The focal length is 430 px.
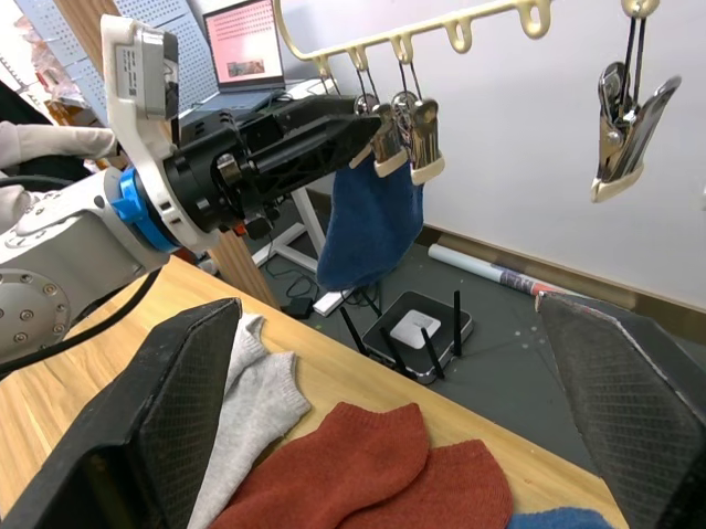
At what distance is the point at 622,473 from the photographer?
2.88 inches

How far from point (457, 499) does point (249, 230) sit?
8.38 inches

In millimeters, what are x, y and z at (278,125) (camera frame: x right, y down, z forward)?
(-40, -75, 231)

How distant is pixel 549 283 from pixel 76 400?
1.139 meters

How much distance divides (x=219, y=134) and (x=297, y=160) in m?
0.041

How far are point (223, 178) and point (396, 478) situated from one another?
21.9 centimetres

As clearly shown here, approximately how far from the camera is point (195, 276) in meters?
0.584

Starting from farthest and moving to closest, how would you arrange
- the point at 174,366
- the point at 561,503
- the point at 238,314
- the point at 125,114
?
the point at 561,503
the point at 125,114
the point at 238,314
the point at 174,366

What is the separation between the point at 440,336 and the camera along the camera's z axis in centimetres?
109.7

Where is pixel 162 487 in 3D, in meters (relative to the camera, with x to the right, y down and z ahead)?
(-0.029, 0.033, 0.064)

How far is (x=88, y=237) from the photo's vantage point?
20.5 cm

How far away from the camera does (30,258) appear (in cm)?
19.1

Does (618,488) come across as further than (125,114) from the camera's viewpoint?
No

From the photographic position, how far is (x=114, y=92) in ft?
0.601

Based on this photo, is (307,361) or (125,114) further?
(307,361)

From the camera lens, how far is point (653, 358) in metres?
0.066

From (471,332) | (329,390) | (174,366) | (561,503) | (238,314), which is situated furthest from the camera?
(471,332)

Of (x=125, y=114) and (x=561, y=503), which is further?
(x=561, y=503)

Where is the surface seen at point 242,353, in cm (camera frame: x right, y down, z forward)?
(-10.4, 8.5, 40.7)

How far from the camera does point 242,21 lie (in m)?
1.231

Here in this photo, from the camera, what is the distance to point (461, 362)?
1.072 meters

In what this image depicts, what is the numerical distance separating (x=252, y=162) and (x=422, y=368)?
3.028 ft

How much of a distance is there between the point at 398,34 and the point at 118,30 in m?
0.119
